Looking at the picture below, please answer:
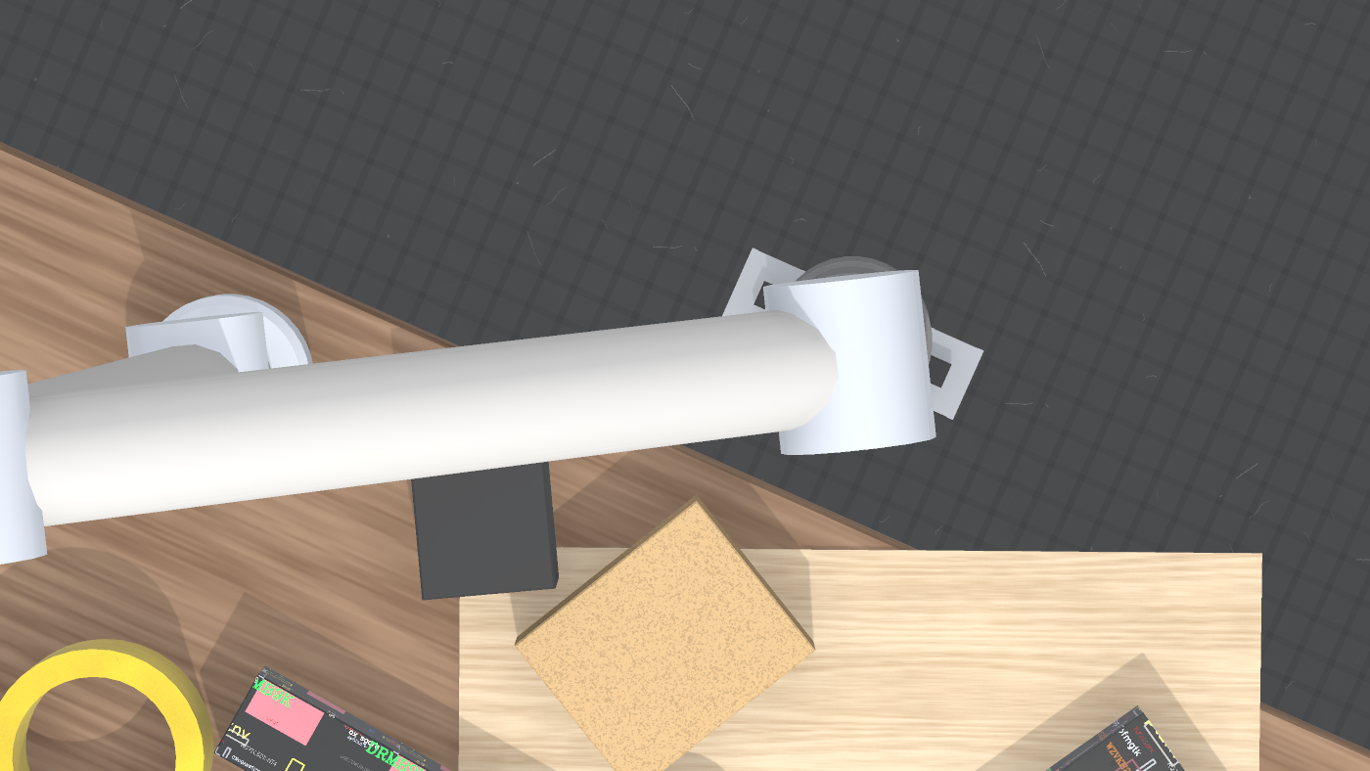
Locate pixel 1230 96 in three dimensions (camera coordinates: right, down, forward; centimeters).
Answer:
(34.7, -18.4, 327.9)

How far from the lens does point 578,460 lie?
95.66 inches

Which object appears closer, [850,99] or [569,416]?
[569,416]

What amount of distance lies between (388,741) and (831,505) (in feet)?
2.996

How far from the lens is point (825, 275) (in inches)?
83.42

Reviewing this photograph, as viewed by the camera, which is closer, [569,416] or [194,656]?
[569,416]

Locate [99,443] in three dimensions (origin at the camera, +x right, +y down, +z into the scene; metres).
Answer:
(-0.210, 0.021, 1.844)

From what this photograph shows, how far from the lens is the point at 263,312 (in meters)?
2.393

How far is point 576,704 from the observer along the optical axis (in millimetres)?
2391

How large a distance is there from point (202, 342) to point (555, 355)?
356 mm

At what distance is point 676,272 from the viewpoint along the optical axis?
3.286 metres

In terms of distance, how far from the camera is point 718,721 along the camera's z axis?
239.1 cm

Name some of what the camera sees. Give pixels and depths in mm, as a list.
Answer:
- cube (485, 531): 2368 mm

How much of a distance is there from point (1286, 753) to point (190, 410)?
75.3 centimetres

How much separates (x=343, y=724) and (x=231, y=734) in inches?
2.07

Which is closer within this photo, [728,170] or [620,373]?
[620,373]

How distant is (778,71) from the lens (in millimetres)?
3279

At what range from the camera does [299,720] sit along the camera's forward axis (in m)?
2.396
